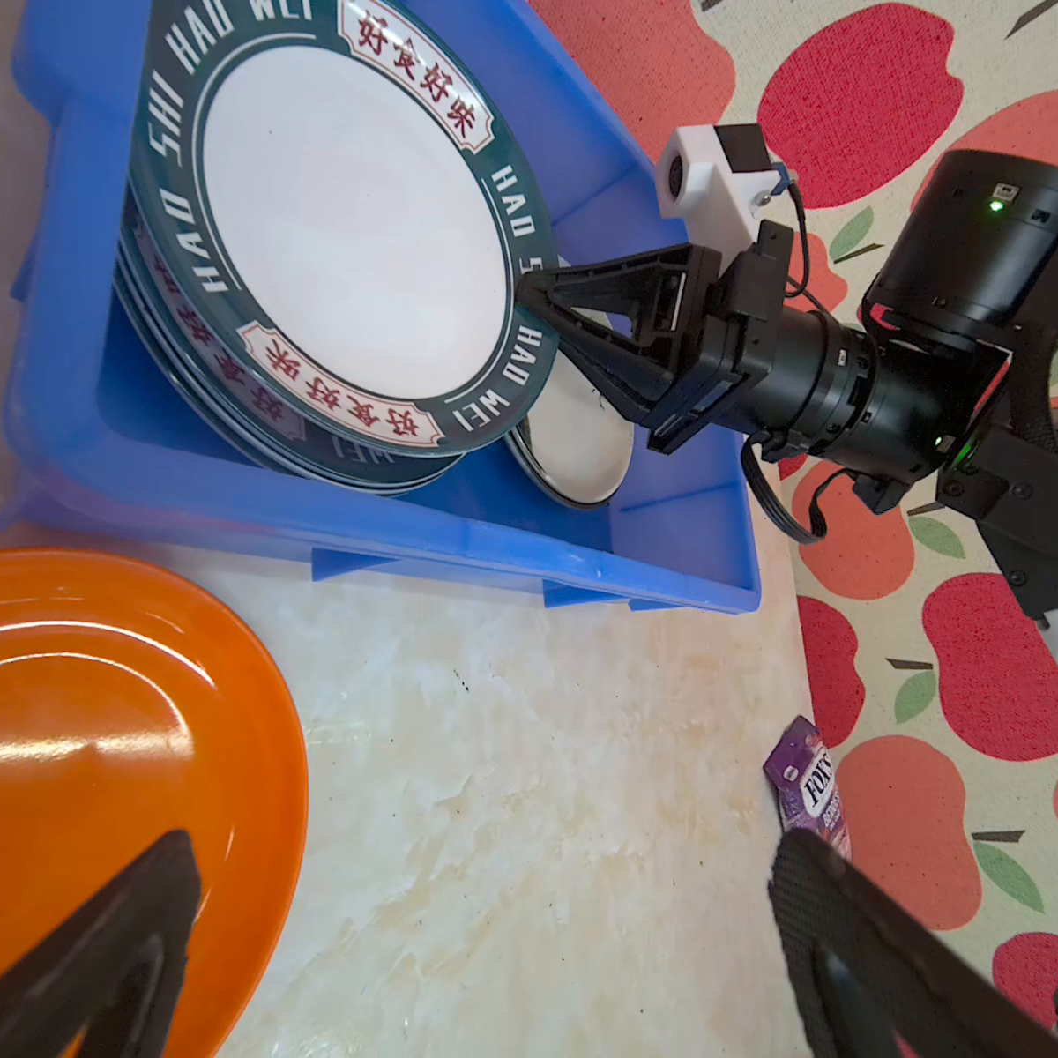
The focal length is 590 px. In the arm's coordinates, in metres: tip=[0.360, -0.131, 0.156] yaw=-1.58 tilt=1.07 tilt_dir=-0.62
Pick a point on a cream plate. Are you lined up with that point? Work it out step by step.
Cream plate: pixel (580, 439)
Going straight down, the gripper lands at: (161, 801)
Offset right in the picture: about 0.221 m
Offset up in the picture: about 0.188 m
Picture right, in the arm's axes = (cos(yaw), sin(yaw)) = (cos(-1.58), sin(-1.58)) = (-0.009, -1.000)
Picture up, in the arm's axes = (-sin(yaw), cos(yaw)) = (1.000, -0.009)
Move = offset right * picture right + offset up * picture up = 0.221 * (-0.009, -1.000) + 0.188 * (1.000, -0.009) = (0.186, -0.223) m
Target = tip + move = (0.360, -0.131) + (0.186, -0.223) = (0.546, -0.354) m
Length of the move = sqrt(0.186^2 + (-0.223)^2) = 0.290 m
Lined up (within 0.02 m)? 0.290 >= 0.02, so no
